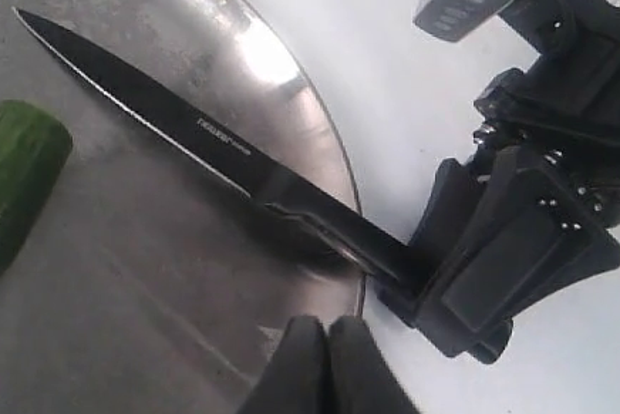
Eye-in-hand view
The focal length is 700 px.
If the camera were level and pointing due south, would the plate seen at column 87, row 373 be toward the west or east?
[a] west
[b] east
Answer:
b
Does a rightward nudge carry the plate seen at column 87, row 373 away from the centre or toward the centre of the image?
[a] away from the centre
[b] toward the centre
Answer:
b
